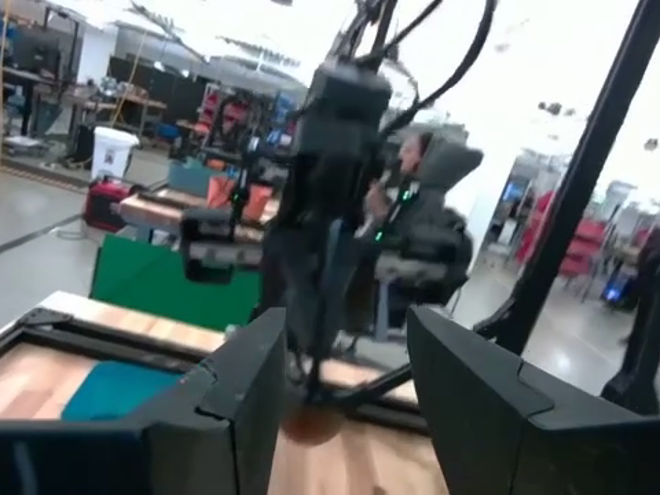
The spot at 513,134 to the spot at 201,393, how far, in metres? -> 5.4
What distance separates the spot at 395,422 from the camera, in metres? -> 0.7
Identify whichever of the spot at 393,289 and the spot at 513,134 lies farther from the camera. -> spot at 513,134
Which of the spot at 477,116 and the spot at 201,393 is at the greater distance from the camera? -> spot at 477,116
How far from the camera would you say the spot at 502,257 is, in metres? -> 5.4
Camera-to-spot at 502,140 range, in metres? -> 4.9
